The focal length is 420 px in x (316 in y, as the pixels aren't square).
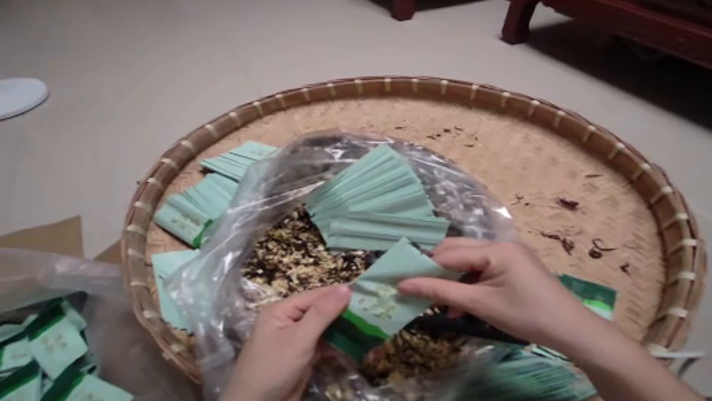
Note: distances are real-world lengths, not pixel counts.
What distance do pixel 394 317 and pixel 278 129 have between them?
536 mm

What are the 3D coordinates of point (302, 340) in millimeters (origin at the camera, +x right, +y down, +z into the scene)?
(-37, 120, 296)

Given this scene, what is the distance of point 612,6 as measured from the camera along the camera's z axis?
4.269 ft

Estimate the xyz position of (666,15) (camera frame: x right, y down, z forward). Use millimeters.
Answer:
(930, -732, 1191)

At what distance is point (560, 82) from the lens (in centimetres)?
156.2

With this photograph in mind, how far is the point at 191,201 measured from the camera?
571 mm

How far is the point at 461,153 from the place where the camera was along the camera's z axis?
0.671 m

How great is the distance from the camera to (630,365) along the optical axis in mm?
260

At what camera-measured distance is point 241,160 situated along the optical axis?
2.171ft

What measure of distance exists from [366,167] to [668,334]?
328 mm

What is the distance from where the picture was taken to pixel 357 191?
44.3 cm

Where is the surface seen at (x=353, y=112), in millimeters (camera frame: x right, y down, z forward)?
(-6, -220, 758)

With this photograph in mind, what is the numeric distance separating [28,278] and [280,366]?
1.324 ft

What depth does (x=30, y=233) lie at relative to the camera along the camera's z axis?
669mm

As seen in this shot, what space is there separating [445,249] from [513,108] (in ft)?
1.650

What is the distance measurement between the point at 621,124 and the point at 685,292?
4.297ft

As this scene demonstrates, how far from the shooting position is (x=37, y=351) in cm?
56.9
